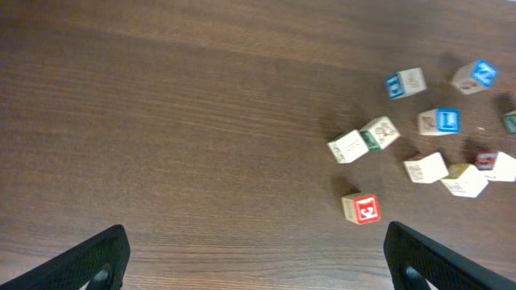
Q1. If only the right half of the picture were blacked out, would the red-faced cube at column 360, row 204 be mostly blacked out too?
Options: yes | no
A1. yes

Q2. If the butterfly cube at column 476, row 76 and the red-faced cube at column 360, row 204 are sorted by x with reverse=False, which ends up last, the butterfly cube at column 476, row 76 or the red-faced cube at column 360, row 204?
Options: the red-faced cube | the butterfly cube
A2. the butterfly cube

